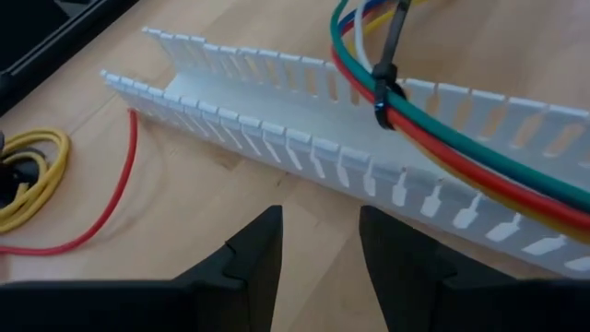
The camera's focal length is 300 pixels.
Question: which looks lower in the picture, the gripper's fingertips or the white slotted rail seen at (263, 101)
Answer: the gripper's fingertips

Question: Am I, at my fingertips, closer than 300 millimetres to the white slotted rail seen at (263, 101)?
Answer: yes

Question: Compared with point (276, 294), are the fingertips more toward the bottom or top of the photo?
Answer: top

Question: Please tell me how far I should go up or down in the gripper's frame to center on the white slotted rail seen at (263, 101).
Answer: up by 27 millimetres

